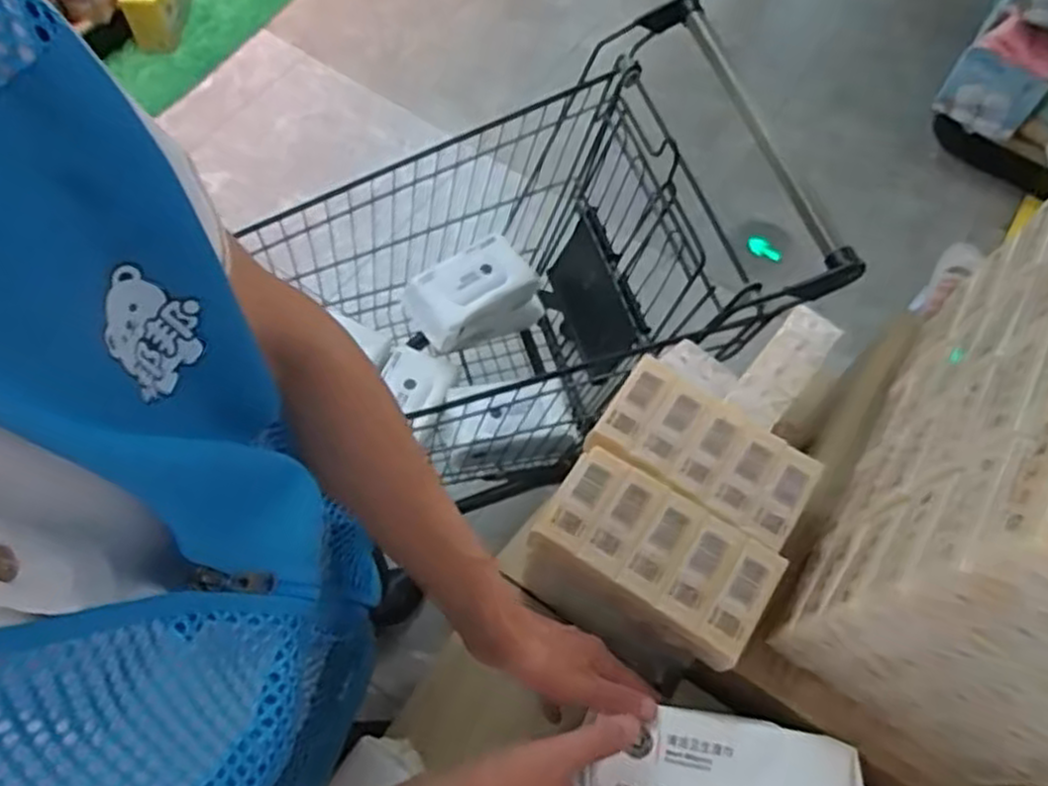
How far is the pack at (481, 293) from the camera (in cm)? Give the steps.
Opposite edges: (414, 329), (531, 268)
Physical span ≈ 22.1 cm
Span in the image = √((531 - 414)² + (329 - 268)²) = 132 px
Focal length ≈ 750 px
Distance = focal length × physical span / span in the image = 750 × 22.1 / 132 = 125.6 cm
